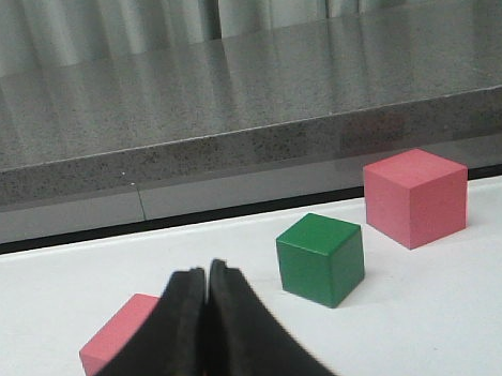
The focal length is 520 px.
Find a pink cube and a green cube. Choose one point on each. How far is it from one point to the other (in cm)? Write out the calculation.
Pink cube: pixel (414, 189), depth ≈ 43.3 cm
Green cube: pixel (319, 251), depth ≈ 39.1 cm
Difference across the image ≈ 9.8 cm
Depth difference = 43.3 − 39.1 = 4.2 cm
Total distance = √(difference across the image² + depth difference²) = √(9.8² + 4.2²) = 10.7 cm
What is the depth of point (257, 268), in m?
0.47
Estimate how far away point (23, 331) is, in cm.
45.0
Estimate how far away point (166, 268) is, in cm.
50.0
